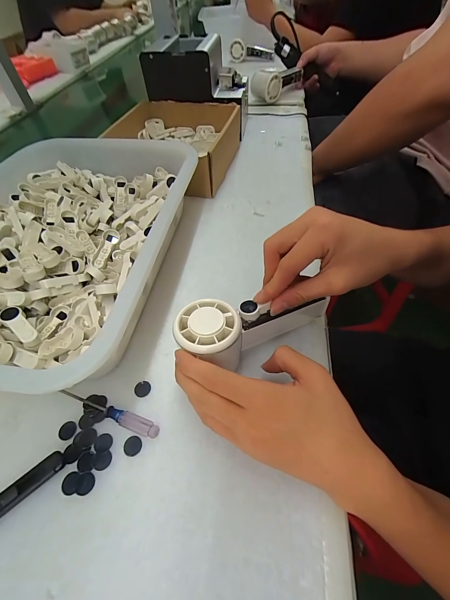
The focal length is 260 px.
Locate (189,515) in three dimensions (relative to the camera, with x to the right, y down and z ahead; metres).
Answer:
(-0.026, 0.159, 0.193)

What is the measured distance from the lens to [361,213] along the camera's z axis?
546 millimetres

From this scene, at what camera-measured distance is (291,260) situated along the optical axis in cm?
20.9

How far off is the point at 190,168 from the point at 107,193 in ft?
0.482

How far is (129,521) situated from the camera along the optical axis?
19.4 cm

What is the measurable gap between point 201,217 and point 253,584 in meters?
0.396

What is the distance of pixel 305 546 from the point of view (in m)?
0.179

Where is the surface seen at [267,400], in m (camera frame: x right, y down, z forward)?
(0.029, 0.068, 0.178)

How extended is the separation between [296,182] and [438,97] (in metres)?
0.197

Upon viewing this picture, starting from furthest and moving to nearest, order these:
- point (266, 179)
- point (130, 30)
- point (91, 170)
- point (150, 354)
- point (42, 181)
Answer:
point (130, 30)
point (266, 179)
point (91, 170)
point (42, 181)
point (150, 354)

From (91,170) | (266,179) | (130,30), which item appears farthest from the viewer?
(130,30)

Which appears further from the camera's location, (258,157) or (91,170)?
(258,157)

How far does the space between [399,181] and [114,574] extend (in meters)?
0.670

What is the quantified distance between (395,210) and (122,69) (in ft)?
4.120

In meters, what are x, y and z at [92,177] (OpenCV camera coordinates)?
(-0.194, -0.180, 0.384)

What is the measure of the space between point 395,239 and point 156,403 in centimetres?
25.0

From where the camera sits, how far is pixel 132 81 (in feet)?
3.935

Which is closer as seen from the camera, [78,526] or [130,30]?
[78,526]

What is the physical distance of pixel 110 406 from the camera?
9.39 inches

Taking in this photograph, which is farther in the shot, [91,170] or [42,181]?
[91,170]

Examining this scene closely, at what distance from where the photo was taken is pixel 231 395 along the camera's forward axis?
186 millimetres

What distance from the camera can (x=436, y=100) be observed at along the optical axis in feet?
1.105

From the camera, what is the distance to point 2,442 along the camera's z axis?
0.236 meters
